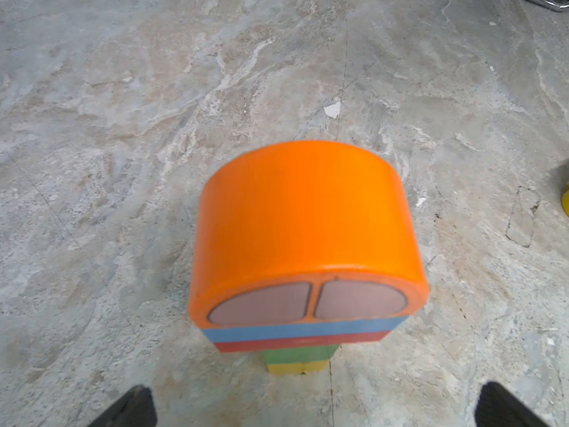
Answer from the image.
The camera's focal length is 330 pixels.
left or right of the gripper, the oblong blue brick @ (371, 325)? -> right
What would it take, sideways and vertically, for the arm to point at the orange round-topped brick @ (306, 248)? -> 0.2 cm to the left / 5.3 cm up
how far forward along the tool axis is the oblong blue brick @ (371, 325) relative to the finger tips -> approximately 1.0 cm
